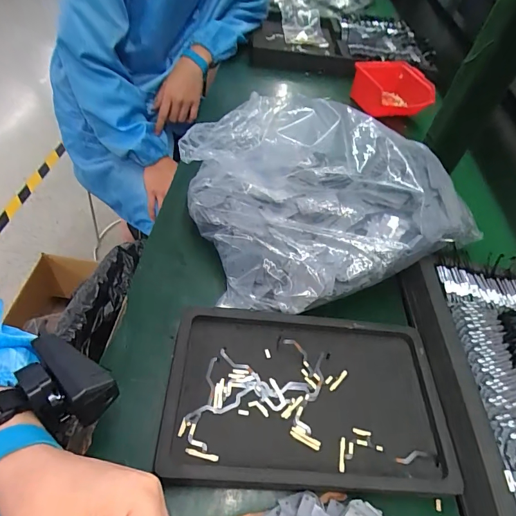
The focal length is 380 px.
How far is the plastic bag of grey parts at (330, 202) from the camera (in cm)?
45.0
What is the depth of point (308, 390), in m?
0.337
